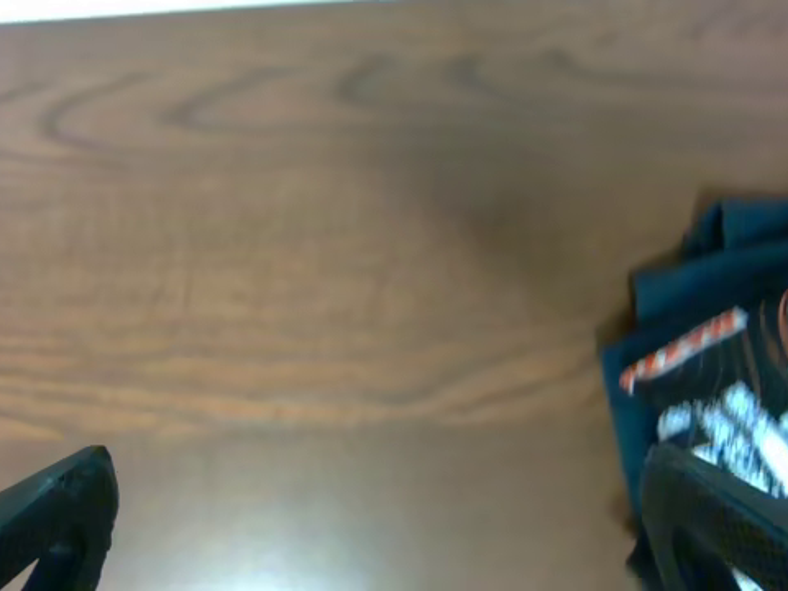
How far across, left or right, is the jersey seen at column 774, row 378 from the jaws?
7.7 inches to the right
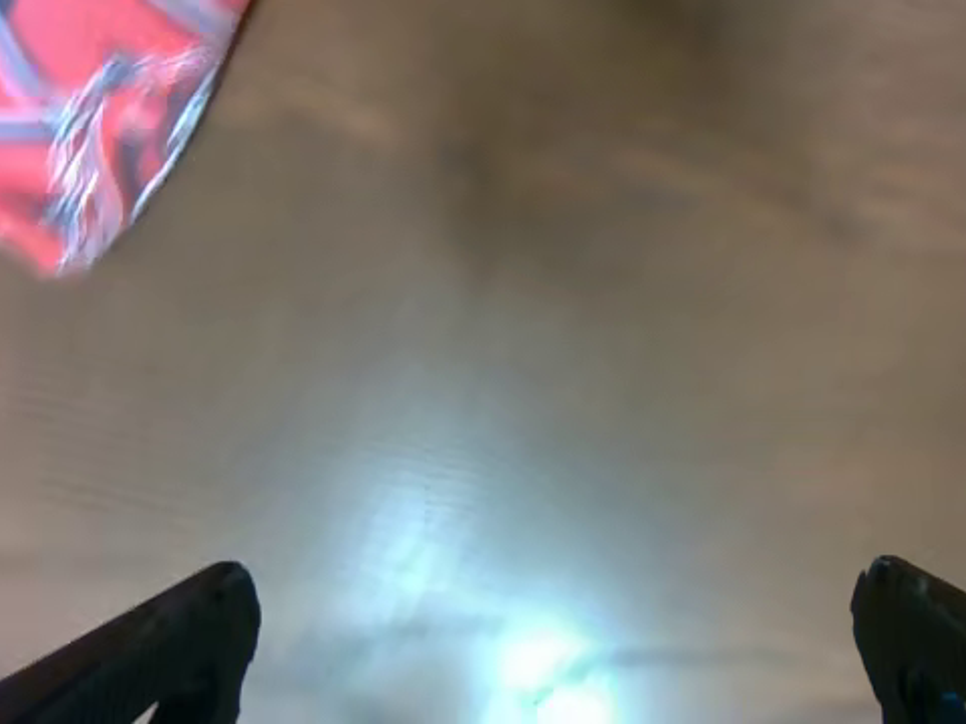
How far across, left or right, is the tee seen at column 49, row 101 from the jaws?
6.9 inches to the left
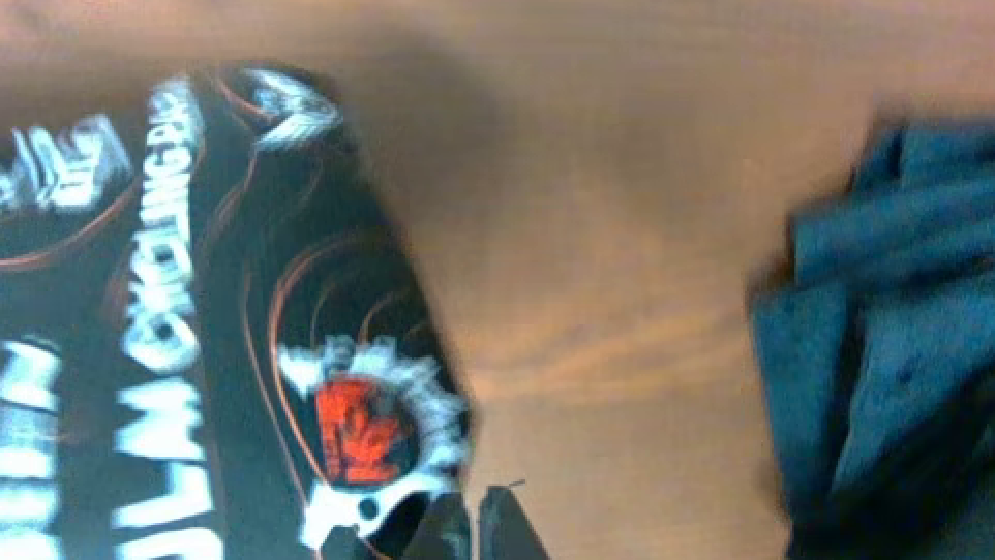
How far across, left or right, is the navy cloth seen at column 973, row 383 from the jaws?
9.3 inches to the right
